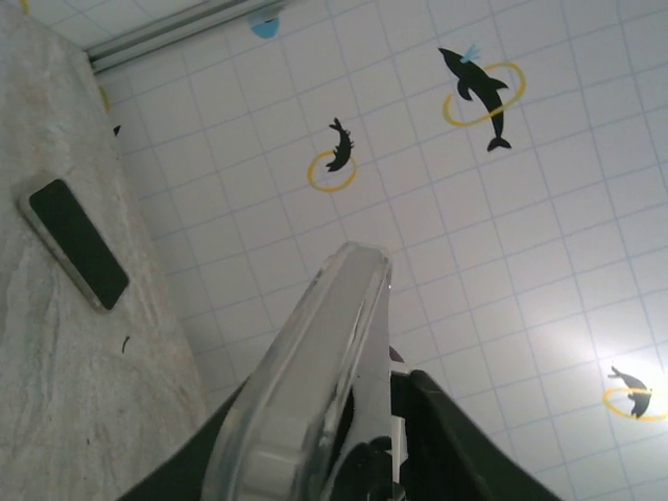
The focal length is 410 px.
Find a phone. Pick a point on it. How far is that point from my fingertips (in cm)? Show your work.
Where the fingertips would meet: pixel (338, 393), depth ~ 9.6 cm
Phone: pixel (49, 206), depth ~ 41.4 cm
Ahead = object depth - fingertip depth = 41.4 - 9.6 = 31.8 cm
Right of the fingertips ~ -29.1 cm
Down from the fingertips ~ -8.0 cm
Distance = sqrt(ahead**2 + right**2 + down**2) = sqrt(31.8**2 + (-29.1)**2 + (-8.0)**2) = 43.8 cm
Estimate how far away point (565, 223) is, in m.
0.656
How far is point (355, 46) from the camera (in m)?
0.646
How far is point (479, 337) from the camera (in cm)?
68.1
